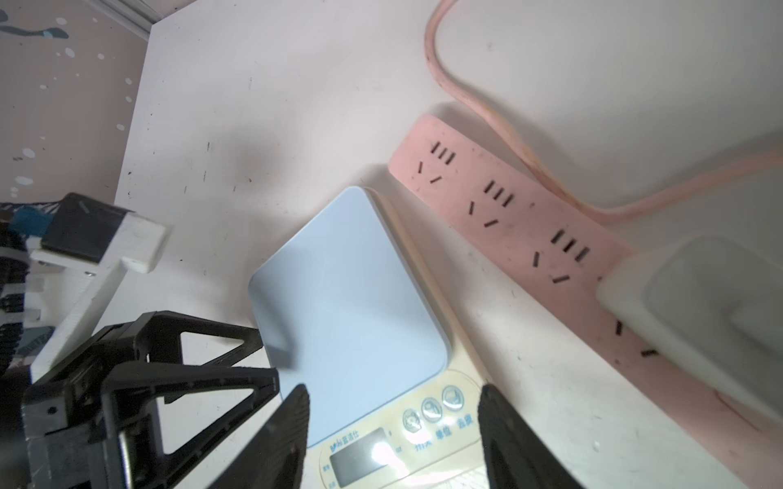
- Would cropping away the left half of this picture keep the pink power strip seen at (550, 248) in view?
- yes
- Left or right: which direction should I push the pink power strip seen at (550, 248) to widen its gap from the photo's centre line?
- right
